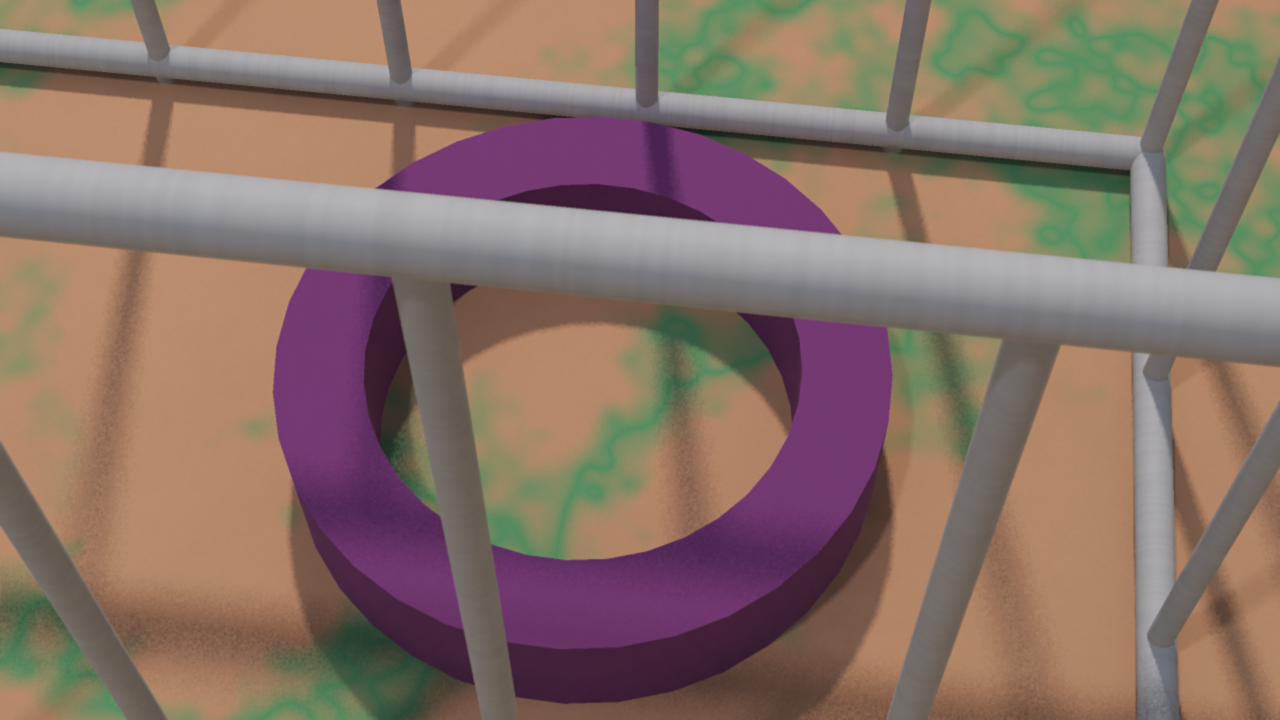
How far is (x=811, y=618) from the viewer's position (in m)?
0.332

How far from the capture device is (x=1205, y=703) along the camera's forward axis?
0.324 metres

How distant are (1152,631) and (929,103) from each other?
0.124m

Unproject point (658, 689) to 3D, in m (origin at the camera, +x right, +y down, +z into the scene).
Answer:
(0.003, 0.056, 0.323)

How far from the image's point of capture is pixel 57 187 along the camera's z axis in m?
0.150

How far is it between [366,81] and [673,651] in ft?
0.464

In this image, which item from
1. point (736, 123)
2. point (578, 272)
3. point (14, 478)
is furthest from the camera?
point (736, 123)

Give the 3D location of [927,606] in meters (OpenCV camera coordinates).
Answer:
(0.030, 0.025, 0.197)

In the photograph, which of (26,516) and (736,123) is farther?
(736,123)

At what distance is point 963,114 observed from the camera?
39.0 cm

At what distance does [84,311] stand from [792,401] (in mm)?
136

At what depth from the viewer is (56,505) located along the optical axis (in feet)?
1.128

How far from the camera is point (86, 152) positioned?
1.263ft

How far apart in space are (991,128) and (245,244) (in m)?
0.251

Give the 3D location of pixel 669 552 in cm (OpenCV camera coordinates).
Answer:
(0.5, 3.1, 31.2)

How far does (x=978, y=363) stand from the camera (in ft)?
1.177

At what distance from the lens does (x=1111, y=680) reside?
326mm

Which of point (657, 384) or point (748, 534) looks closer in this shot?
point (748, 534)

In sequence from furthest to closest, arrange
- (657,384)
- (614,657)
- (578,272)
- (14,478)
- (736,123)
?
(736,123)
(657,384)
(614,657)
(14,478)
(578,272)

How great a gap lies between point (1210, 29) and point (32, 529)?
0.282 meters

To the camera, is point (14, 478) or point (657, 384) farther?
point (657, 384)

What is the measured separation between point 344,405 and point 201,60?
0.099m

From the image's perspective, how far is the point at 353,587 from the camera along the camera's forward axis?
32.4cm
